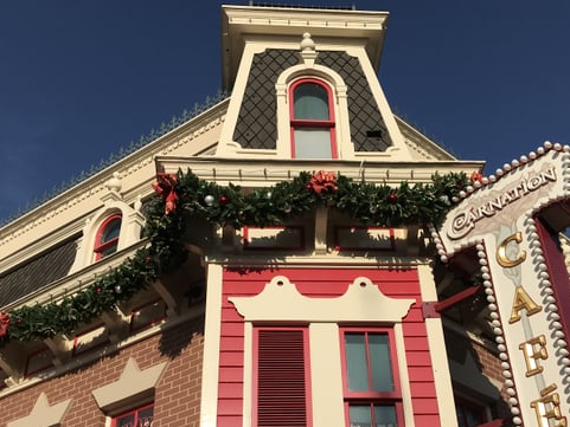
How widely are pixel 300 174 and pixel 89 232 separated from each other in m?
6.25

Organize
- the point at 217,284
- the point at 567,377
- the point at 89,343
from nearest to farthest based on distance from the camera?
1. the point at 567,377
2. the point at 217,284
3. the point at 89,343

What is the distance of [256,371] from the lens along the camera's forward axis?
390 inches

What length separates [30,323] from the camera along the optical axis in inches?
521

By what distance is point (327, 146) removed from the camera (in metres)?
12.8

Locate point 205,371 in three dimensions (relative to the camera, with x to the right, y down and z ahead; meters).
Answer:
(-1.03, 2.06, 9.78)

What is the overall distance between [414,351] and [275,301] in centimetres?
203

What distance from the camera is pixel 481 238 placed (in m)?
10.4

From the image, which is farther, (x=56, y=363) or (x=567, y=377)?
(x=56, y=363)

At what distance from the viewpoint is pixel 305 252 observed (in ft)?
36.8

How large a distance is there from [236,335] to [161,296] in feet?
8.13

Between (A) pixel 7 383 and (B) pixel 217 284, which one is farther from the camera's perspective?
(A) pixel 7 383

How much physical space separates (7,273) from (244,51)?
26.5 feet

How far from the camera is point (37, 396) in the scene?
44.4 feet

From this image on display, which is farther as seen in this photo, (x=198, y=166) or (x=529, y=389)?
(x=198, y=166)

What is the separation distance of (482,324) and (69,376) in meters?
7.23

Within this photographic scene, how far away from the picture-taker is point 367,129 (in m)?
13.0

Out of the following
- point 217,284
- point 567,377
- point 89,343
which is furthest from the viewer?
point 89,343

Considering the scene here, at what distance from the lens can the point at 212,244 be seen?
11.2 meters

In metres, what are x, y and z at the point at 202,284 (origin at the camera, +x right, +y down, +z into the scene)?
(-1.31, 1.12, 11.98)

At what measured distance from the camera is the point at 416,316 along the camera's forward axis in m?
10.5

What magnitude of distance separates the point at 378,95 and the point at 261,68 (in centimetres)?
223

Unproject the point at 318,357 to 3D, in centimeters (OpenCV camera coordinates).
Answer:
(44, 192, 997)
